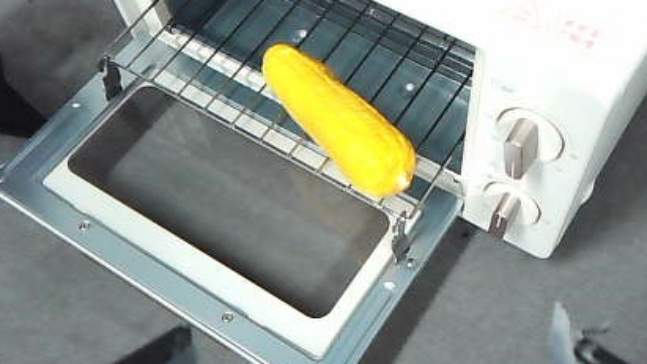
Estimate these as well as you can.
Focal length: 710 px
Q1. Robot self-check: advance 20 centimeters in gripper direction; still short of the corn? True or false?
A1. True.

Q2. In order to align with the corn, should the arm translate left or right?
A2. Left.

